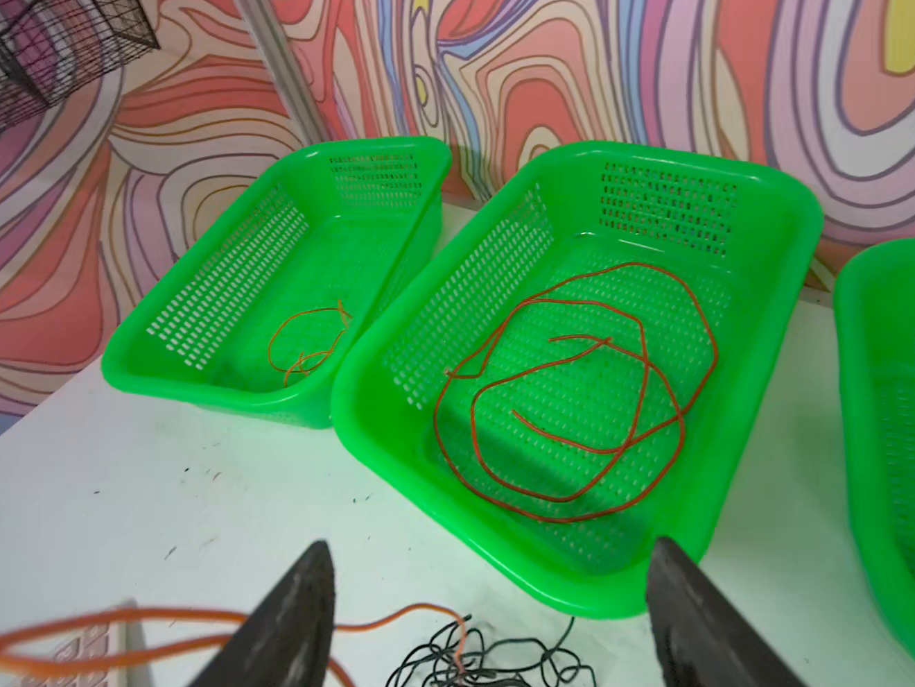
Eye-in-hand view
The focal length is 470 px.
Prompt: Looking at the picture, what's the actual width of the green perforated plastic basket at <599, 205>? Give it in millimetres.
Response: 271 mm

Prompt: I'd like the distance from the camera to the green perforated plastic basket at <599, 205>. Give it in millimetres.
Response: 523 mm

